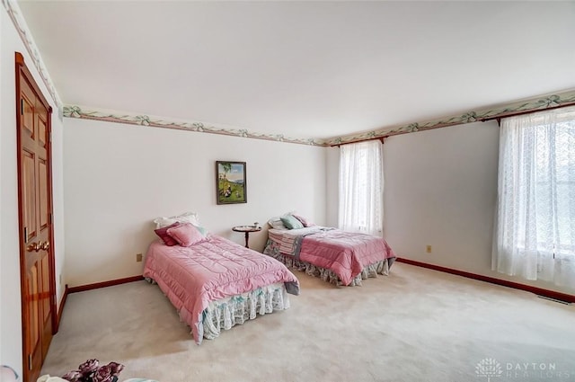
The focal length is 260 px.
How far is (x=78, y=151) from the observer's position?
3.39 meters

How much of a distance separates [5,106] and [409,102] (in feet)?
12.3

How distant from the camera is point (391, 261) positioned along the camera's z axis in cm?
414

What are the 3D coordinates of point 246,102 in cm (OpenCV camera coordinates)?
(-52, -114, 333)

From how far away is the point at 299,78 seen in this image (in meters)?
2.62

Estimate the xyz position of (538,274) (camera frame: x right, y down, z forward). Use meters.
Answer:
(3.17, 1.06, 3.29)

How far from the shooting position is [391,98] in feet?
10.7

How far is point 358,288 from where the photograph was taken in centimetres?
351

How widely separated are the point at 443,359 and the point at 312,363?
1.06 m

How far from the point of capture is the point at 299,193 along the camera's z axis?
18.6ft

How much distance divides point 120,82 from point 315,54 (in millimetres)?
2024

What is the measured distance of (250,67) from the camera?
7.80 ft

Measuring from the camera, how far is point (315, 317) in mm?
2744

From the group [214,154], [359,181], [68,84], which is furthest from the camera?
[359,181]

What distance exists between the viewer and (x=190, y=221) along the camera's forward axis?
13.2ft

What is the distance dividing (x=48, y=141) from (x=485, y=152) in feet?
17.1

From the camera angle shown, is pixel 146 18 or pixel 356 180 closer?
pixel 146 18

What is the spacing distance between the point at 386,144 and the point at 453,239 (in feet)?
6.49

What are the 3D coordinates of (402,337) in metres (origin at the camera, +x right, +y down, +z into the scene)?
(1.05, 1.34, 2.38)

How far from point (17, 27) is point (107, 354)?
2412 millimetres

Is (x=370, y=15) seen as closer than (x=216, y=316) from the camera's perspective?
Yes

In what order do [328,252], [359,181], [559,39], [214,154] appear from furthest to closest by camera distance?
[359,181] → [214,154] → [328,252] → [559,39]

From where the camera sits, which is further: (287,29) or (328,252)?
(328,252)
